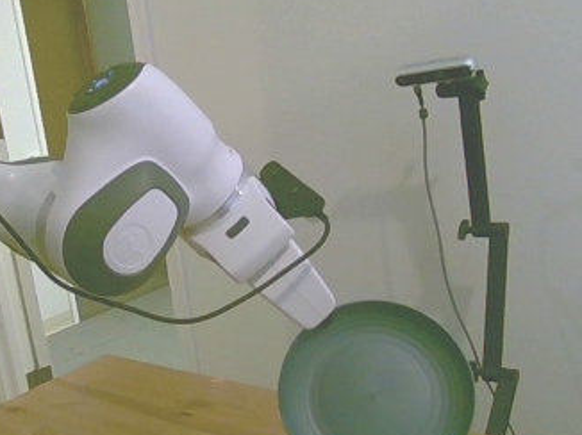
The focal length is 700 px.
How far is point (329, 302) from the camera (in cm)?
59.1
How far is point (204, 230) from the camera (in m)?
0.587
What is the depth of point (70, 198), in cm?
51.8
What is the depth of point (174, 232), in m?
0.537
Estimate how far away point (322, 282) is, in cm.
58.0
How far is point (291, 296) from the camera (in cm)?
57.7
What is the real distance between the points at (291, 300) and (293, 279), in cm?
1.9
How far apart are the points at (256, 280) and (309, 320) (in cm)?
6.1
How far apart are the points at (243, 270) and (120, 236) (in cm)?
10.7
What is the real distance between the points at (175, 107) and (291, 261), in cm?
15.4
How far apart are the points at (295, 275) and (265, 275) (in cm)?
2.5
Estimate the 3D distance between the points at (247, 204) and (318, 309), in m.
0.108
